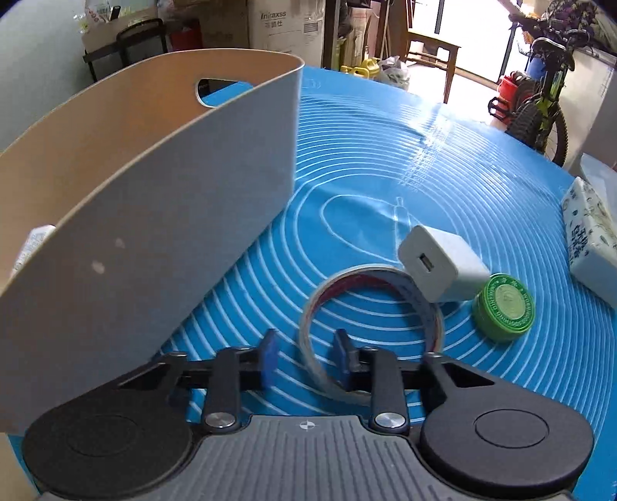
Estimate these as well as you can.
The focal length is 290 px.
What's the camera-distance offset of point (504, 64) beyond point (115, 249)?

62.5 inches

How far off is point (362, 171) from point (220, 398)?

9.6 inches

Point (220, 398) vs point (403, 80): is the first one nearer the camera? Answer yes or no.

yes

quick check: point (458, 278) or point (368, 220) closer to cam?

point (458, 278)

Please estimate how far point (504, 64) lies from point (115, 249).

124.4 inches

How much distance separates the camera from point (362, 171)?

10.2 inches

How much is the distance from point (403, 80) to point (458, 278)?

64.6 inches

